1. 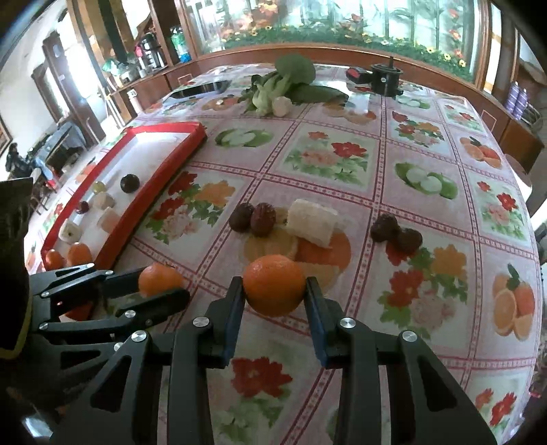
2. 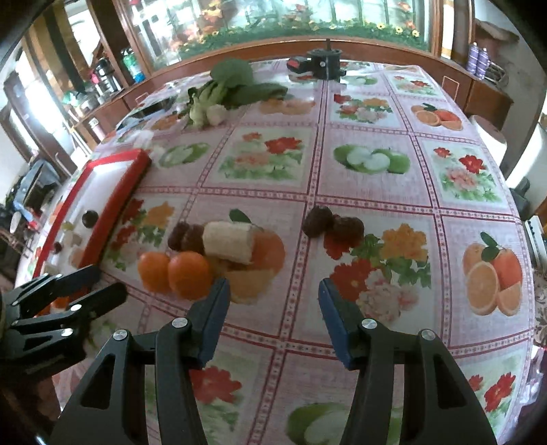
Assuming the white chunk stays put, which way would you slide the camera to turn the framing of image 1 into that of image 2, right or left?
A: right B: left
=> A
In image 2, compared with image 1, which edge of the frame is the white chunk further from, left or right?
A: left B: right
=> B
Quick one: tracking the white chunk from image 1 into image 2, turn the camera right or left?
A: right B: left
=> B
